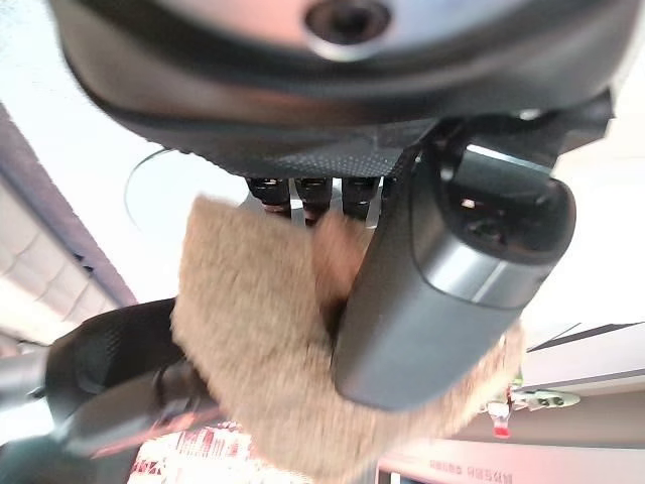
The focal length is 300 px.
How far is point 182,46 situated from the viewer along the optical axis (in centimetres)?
4.5

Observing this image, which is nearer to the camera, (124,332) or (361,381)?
(361,381)

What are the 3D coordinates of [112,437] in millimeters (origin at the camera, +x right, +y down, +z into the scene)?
(-123, 98, 165)

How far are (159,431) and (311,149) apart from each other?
17.9 centimetres

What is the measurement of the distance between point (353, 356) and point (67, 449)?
19.6 cm

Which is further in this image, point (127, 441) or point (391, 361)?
point (127, 441)

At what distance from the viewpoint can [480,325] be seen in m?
0.071

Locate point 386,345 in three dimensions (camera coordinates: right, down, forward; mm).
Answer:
(14, 26, 88)

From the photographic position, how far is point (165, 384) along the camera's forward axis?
15.9 centimetres

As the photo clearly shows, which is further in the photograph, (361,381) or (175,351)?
(175,351)

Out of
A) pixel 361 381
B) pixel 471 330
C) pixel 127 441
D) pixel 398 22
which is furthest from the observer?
pixel 127 441

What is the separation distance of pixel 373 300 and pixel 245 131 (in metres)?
0.054

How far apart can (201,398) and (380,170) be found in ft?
0.496

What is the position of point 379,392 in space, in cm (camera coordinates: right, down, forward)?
(1.4, 4.6, 10.4)

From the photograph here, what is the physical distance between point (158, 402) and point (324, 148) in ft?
0.522

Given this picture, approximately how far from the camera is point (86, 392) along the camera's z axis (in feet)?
0.651

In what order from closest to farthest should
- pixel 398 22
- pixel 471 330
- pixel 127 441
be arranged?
1. pixel 398 22
2. pixel 471 330
3. pixel 127 441

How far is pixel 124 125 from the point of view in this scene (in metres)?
0.058

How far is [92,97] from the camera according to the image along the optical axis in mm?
55

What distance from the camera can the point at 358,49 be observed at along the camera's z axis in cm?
4.6

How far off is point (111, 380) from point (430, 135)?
24.7 centimetres

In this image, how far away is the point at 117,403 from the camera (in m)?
0.165

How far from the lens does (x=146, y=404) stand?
15.6cm
